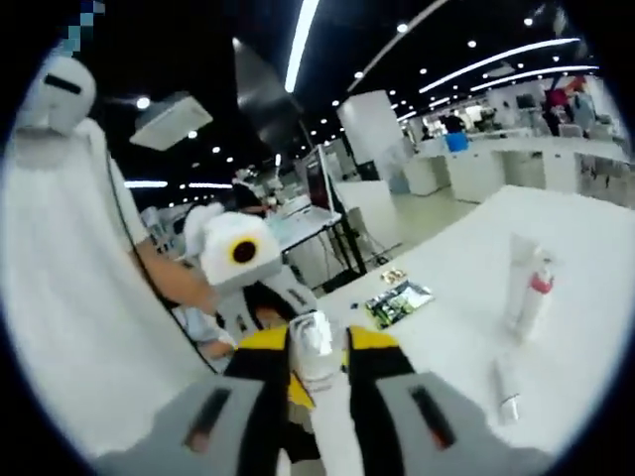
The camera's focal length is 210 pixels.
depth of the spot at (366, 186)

215.2cm

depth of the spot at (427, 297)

43.0cm

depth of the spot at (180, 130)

210.5cm

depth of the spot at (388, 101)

404.8cm

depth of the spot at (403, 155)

362.9cm

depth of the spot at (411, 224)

259.8cm

